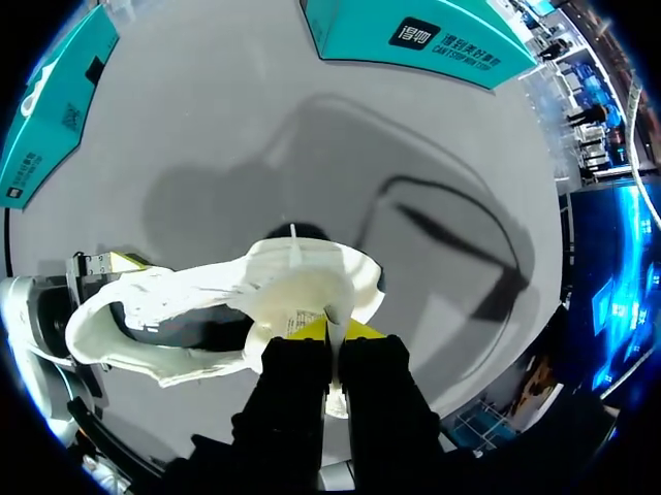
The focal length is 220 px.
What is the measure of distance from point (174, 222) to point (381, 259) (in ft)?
0.743

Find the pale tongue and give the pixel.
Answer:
(301, 284)

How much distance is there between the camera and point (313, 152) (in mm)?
215

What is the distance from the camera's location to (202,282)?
0.161m

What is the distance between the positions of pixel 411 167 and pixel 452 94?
0.601 feet

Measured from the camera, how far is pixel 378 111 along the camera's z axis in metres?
0.231

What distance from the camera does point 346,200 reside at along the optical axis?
22.3cm

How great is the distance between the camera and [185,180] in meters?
0.185

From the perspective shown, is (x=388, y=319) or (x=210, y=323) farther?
(x=388, y=319)

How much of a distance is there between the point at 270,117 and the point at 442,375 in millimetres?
425

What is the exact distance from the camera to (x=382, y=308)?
9.21 inches

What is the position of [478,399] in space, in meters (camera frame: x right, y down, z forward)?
(0.310, 0.344, 0.289)

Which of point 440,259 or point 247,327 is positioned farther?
point 440,259

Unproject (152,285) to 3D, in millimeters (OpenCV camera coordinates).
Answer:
(-170, 45, 151)

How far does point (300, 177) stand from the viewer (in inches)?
8.36

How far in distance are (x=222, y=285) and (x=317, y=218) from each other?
0.363 ft

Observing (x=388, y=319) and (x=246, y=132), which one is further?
(x=388, y=319)

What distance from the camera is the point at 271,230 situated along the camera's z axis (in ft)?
0.679
